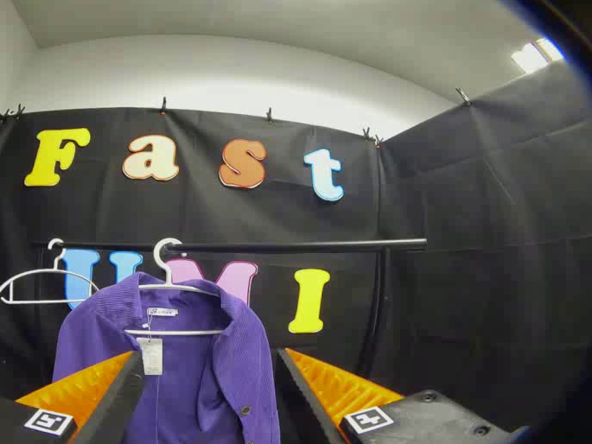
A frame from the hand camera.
So is the black rail located at (258,246) further from the camera than 90 cm, would you say?
A. No
B. Yes
A
Distance of the purple corduroy shirt located at (194,381) from the lens?
A. 102.5 cm
B. 43.0 cm
C. 158.2 cm
D. 66.3 cm
B
Which has the larger distance to the camera, the surface at (105,222) or the surface at (307,293)?
A. the surface at (105,222)
B. the surface at (307,293)
B
Let me know the depth of the surface at (134,105).
A. 45.0 cm
B. 107.1 cm
C. 69.5 cm
D. 165.2 cm
B
